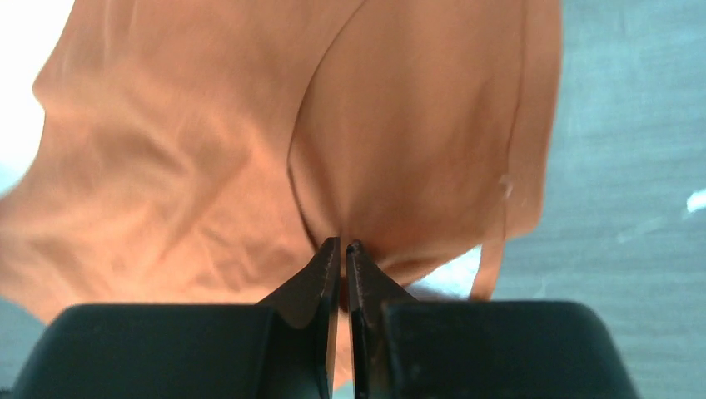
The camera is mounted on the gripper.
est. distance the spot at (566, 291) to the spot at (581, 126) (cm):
7.0
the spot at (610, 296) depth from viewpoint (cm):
14.3
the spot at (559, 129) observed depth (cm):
11.6
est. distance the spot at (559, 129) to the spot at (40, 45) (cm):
19.4
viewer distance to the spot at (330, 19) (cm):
11.1
